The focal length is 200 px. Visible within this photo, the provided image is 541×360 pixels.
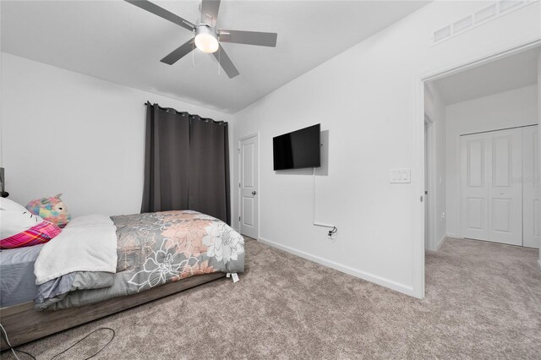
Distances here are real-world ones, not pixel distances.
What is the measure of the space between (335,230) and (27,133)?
154 inches

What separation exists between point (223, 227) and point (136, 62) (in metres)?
2.34

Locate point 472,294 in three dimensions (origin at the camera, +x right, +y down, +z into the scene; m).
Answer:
(1.85, 1.05, 1.79)

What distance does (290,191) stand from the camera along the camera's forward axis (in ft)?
9.64

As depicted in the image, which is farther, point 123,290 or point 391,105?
point 391,105

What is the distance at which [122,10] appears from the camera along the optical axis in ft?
5.65

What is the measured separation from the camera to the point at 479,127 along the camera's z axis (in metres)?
3.46

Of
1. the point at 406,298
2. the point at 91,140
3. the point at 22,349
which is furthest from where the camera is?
the point at 91,140

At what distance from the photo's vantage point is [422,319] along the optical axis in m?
1.47

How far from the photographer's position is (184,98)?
345cm

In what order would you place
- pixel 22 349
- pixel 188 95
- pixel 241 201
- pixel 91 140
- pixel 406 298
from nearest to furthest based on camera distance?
pixel 22 349, pixel 406 298, pixel 91 140, pixel 188 95, pixel 241 201

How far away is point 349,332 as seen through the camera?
4.42 feet

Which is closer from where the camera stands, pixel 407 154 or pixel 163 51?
pixel 407 154

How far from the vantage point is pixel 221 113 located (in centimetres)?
406

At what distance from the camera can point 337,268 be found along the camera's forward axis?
7.60 feet

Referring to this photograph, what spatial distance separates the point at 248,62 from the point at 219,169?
2.06m

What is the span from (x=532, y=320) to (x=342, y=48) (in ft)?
9.44

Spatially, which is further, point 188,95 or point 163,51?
point 188,95

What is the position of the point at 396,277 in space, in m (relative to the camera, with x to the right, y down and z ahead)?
(1.20, 0.93, 1.87)

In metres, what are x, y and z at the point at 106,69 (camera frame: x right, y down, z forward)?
(-2.18, -1.47, 2.60)

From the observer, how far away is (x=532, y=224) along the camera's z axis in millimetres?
3012

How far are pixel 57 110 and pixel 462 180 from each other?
257 inches

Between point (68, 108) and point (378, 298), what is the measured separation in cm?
428
